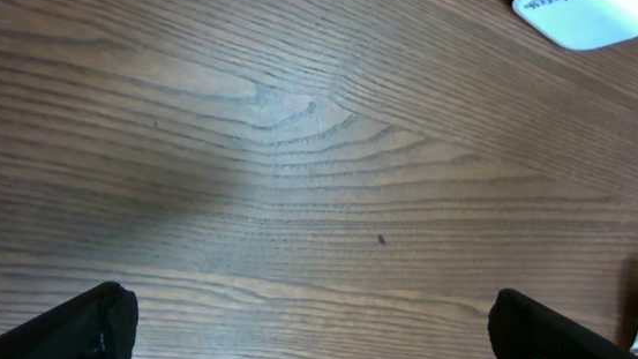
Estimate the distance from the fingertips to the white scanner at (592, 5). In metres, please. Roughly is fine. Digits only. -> 0.28
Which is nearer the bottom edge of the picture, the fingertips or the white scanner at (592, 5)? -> the fingertips
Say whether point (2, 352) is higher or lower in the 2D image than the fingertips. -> lower
